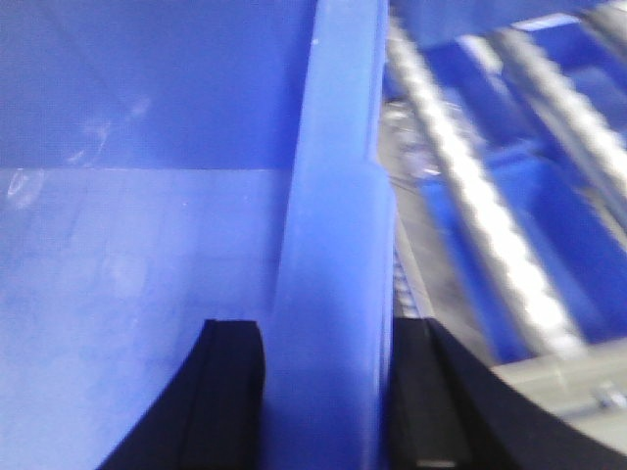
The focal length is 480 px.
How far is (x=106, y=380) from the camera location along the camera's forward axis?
0.262 m

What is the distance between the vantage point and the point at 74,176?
329mm

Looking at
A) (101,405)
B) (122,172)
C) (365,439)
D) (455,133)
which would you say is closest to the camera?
(365,439)

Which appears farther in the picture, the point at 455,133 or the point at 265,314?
the point at 455,133

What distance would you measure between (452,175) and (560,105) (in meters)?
0.186

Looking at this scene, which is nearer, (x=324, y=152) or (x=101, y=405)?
(x=324, y=152)

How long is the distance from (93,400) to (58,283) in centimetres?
8.0

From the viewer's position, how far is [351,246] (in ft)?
0.323

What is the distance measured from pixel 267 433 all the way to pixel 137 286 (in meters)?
0.219

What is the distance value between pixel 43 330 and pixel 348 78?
0.822ft

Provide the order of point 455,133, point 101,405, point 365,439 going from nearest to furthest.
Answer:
point 365,439 < point 101,405 < point 455,133

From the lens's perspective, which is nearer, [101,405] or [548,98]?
[101,405]

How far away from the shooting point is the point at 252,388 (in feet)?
0.300

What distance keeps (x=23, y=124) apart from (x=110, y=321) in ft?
0.435

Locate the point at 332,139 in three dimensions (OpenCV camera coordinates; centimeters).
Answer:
(0.4, -1.8, 10.8)

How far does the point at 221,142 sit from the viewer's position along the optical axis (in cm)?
28.4

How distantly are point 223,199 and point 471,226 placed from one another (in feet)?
0.856

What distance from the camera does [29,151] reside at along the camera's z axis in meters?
0.314

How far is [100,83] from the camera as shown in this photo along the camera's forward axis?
0.861 feet

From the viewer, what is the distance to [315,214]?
9.9 centimetres

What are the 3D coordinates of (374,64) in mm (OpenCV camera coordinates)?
(17, -43, 136)

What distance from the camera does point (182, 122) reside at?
0.264 meters

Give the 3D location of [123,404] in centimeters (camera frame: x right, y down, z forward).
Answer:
(-10.0, 9.8, 25.6)
